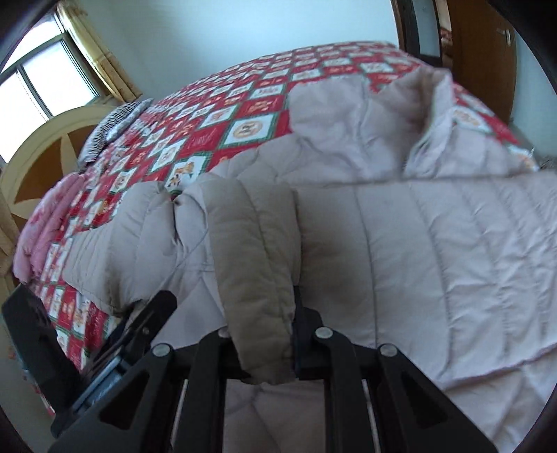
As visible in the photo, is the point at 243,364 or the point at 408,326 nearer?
the point at 243,364

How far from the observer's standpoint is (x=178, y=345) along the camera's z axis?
0.140 m

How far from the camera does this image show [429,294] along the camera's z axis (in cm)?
10.5

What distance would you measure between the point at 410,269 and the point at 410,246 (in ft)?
0.059

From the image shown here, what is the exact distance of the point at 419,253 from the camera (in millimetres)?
122

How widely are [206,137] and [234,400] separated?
0.379 meters

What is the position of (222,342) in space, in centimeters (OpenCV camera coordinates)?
(-1.9, 4.0, 7.2)

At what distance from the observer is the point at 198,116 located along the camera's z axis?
44.7 cm

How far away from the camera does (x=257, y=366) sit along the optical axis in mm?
68

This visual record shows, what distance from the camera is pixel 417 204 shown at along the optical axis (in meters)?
0.141

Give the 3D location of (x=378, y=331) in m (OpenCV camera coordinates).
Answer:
(0.064, 0.058, 0.107)

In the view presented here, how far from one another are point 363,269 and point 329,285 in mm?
25

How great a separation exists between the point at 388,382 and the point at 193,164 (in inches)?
13.05

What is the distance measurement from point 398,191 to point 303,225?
0.088 m

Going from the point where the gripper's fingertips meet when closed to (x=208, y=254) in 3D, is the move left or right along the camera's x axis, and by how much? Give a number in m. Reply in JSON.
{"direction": "left", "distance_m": 0.053}

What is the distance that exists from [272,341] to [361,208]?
0.125m

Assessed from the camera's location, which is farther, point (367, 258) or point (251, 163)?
point (251, 163)

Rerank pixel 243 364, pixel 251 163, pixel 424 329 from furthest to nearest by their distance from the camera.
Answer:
pixel 251 163, pixel 424 329, pixel 243 364

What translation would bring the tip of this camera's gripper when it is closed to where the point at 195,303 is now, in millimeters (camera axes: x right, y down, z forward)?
(-60, 16, 21)

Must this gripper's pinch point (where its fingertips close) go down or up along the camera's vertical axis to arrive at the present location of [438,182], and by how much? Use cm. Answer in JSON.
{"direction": "up", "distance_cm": 8.4}

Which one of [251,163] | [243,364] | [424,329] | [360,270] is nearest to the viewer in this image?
[243,364]

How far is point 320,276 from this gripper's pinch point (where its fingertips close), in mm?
34

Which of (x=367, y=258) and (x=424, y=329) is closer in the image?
(x=424, y=329)

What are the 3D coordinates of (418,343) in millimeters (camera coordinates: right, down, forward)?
(88, 65, 93)

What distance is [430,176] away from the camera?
0.148 meters

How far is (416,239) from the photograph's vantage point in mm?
128

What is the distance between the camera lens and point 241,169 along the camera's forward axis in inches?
9.05
